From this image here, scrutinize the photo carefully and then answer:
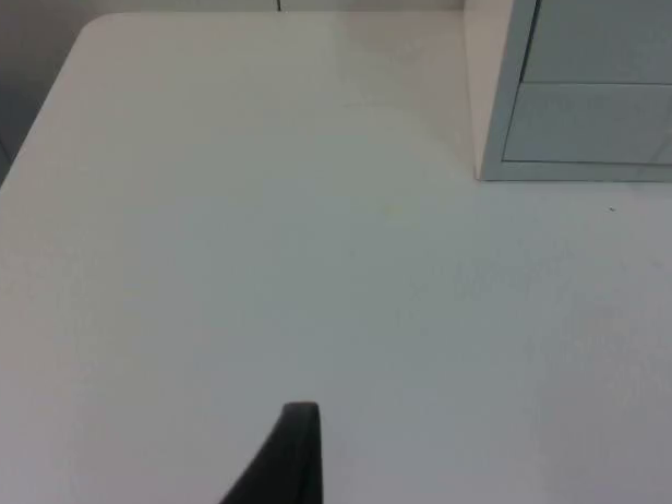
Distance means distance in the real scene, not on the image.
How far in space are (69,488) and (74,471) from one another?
0.033 feet

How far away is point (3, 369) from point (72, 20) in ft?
1.536

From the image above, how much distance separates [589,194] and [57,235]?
431 millimetres

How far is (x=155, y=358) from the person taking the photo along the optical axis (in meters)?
0.460

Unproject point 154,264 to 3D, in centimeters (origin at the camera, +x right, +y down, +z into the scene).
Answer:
(-14.0, 1.0, 51.6)

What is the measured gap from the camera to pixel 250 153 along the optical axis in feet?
1.963

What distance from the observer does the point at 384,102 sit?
0.642 m

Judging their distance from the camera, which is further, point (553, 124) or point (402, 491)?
point (553, 124)

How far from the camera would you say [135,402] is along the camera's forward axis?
17.27 inches

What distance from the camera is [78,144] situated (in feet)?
2.006

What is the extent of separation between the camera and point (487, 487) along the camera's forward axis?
395 mm

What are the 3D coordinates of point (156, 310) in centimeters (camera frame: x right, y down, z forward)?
(-13.0, 4.2, 48.7)

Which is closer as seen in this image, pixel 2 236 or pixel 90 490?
pixel 90 490

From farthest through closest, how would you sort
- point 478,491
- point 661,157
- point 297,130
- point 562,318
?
point 297,130, point 661,157, point 562,318, point 478,491

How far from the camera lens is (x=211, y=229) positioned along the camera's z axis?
53.8 cm

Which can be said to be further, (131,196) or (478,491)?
(131,196)

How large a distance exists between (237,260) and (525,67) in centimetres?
25.4

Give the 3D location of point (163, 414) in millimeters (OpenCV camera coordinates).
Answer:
(-111, 104, 432)

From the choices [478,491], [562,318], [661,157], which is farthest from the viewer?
[661,157]

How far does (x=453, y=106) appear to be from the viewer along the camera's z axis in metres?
0.634

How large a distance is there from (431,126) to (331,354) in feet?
0.852

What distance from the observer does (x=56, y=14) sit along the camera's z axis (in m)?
0.765

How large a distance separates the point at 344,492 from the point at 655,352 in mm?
229
